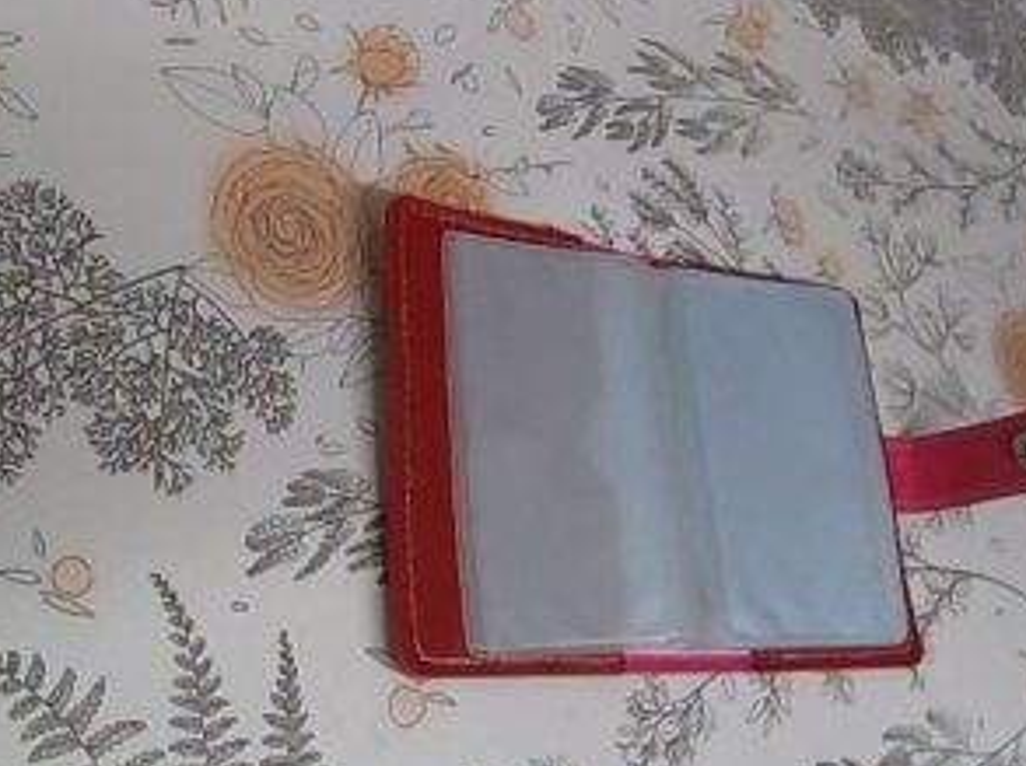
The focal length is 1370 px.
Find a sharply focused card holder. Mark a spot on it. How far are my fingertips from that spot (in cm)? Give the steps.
Where the fingertips would meet: at (468, 752), depth ≈ 9.4 cm
Sharply focused card holder: at (653, 477), depth ≈ 31.8 cm
Ahead = object depth − fingertip depth = 31.8 − 9.4 = 22.4 cm
Right of the fingertips ≈ 4.7 cm
Down from the fingertips ≈ 1.8 cm
Distance = √(ahead² + right² + down²) = √(22.4² + 4.7² + 1.8²) = 23.0 cm
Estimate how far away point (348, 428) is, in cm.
29.2
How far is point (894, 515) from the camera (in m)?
0.356
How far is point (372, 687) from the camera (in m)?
0.273
